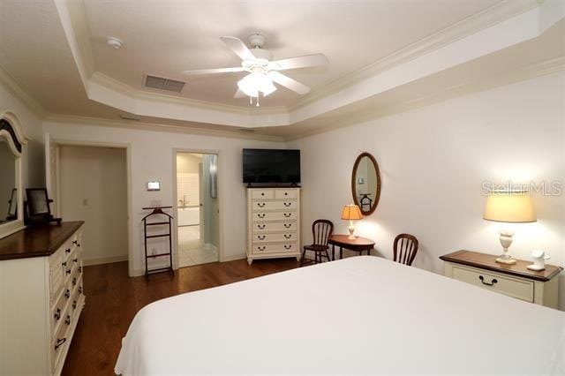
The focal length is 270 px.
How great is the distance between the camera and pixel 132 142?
4.09 m

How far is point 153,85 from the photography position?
3238mm

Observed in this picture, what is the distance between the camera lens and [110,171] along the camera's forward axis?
4.82 meters

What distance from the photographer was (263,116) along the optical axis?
4.34 m

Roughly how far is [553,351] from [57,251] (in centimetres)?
289

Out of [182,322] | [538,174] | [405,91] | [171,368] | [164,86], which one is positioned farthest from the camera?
[164,86]

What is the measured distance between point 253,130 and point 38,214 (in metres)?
3.01

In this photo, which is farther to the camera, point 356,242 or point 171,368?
point 356,242

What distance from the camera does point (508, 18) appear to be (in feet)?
6.20

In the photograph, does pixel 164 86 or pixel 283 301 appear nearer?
pixel 283 301

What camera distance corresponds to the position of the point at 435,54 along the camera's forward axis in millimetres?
2330

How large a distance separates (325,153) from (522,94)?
8.38ft

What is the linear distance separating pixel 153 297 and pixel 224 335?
8.65 ft

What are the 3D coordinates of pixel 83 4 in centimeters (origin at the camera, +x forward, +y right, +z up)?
(180, -133, 123)

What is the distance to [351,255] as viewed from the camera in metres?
4.07

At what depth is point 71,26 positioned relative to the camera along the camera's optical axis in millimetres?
1826

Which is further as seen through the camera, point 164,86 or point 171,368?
point 164,86

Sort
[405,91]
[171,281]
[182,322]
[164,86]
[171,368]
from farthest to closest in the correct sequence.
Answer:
[171,281], [164,86], [405,91], [182,322], [171,368]

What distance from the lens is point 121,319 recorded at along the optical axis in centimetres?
283

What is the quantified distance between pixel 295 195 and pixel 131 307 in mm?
2852

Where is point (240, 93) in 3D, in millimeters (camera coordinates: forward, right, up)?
(2580, -403, 912)

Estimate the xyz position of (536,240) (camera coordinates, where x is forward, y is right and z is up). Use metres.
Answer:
(2.26, 2.14, -0.44)

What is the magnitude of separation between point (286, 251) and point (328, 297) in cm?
316
